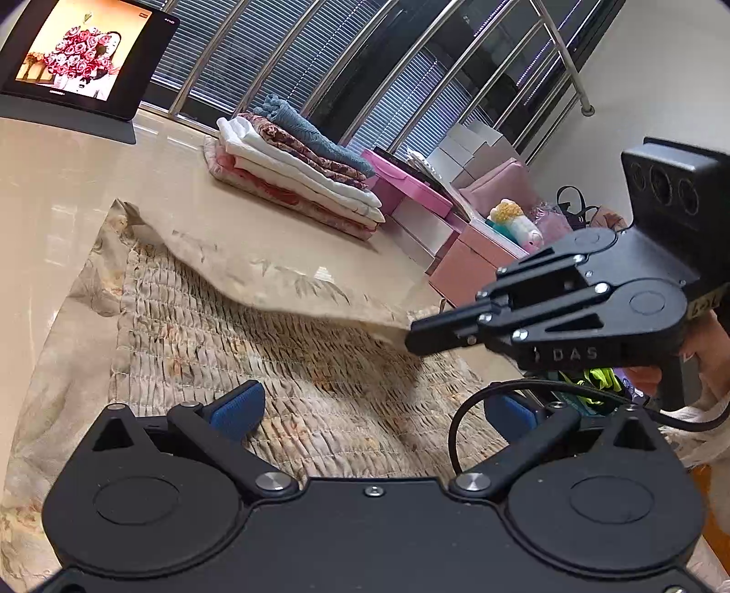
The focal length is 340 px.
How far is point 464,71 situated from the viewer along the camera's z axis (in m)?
0.791

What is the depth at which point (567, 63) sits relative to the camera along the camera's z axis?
83.2 centimetres

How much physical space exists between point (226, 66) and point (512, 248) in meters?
0.669

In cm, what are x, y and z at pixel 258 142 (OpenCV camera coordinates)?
(-15.3, -20.5, 39.1)

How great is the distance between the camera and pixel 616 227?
87.9 centimetres

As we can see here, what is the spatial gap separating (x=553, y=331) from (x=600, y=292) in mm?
34

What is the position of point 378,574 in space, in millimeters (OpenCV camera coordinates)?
(1, 41, 38)

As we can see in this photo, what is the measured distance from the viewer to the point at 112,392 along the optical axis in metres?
0.104

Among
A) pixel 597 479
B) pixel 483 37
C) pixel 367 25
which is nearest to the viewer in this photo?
pixel 597 479

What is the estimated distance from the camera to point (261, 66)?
57.1 cm

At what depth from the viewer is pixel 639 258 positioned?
5.53 inches

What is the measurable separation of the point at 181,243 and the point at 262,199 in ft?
0.834

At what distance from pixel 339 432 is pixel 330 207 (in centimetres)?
38.3

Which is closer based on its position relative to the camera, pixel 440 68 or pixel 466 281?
pixel 466 281

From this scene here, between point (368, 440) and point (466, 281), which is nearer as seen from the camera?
point (368, 440)

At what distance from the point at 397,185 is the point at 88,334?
0.651 meters

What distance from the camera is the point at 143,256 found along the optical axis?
0.175m

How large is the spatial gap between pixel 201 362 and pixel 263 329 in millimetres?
57

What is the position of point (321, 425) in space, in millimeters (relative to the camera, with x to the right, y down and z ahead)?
(-27, 63, 161)

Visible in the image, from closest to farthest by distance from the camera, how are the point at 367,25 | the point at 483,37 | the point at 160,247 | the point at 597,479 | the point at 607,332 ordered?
the point at 597,479
the point at 607,332
the point at 160,247
the point at 367,25
the point at 483,37

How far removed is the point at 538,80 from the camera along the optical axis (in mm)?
940

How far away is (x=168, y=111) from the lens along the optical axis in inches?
20.16

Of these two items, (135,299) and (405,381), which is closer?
(135,299)
